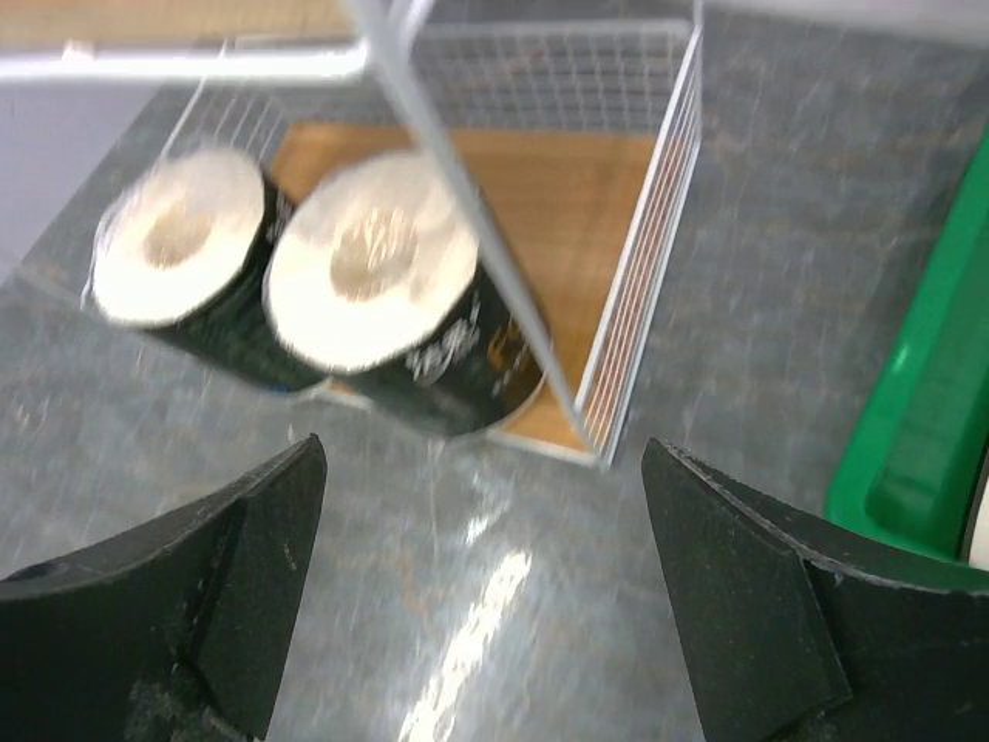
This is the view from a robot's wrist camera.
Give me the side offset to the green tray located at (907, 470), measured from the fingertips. 18.1cm to the right
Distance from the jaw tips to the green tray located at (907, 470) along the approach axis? 5.3cm
